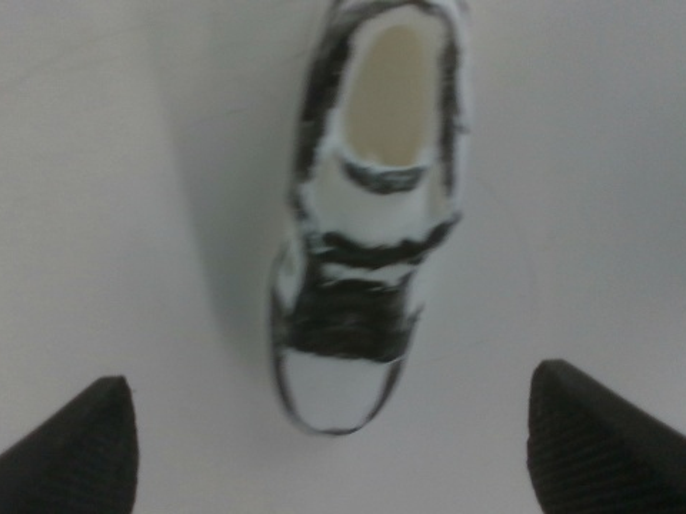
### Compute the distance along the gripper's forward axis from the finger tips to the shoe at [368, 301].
Looks like 84 mm.

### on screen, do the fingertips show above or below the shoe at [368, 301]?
In the picture, the fingertips are below the shoe at [368, 301].

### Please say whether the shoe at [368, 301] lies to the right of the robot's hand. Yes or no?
Yes

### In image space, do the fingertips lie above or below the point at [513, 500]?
In the picture, the fingertips are above the point at [513, 500].

